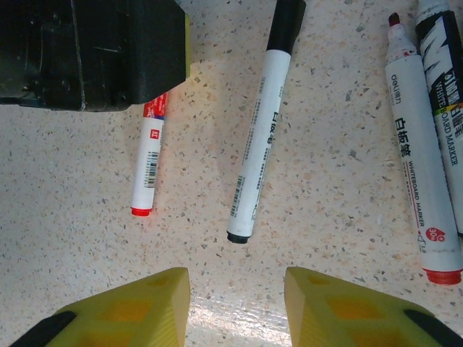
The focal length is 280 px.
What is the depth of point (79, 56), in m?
0.10
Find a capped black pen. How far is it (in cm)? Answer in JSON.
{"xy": [260, 138], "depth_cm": 16.0}
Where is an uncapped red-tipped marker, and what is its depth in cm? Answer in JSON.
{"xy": [416, 166], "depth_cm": 13.0}
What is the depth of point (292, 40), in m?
0.16
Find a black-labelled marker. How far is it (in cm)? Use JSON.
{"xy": [445, 108], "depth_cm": 12.5}
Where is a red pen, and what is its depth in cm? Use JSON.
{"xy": [150, 163], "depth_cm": 20.1}
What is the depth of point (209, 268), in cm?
19.1
